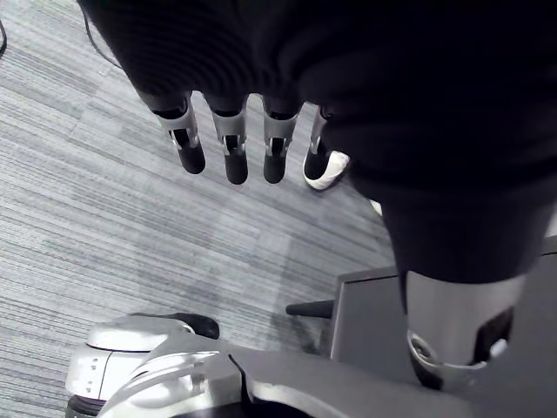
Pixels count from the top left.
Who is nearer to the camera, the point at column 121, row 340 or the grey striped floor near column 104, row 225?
the point at column 121, row 340
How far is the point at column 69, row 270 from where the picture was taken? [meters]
~0.516 m
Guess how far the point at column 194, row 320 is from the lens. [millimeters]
~566 mm
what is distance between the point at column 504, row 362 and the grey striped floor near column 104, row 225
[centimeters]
~66.6 cm
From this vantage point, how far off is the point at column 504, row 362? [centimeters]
~20.7 cm
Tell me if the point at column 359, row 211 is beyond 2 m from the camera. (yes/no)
no
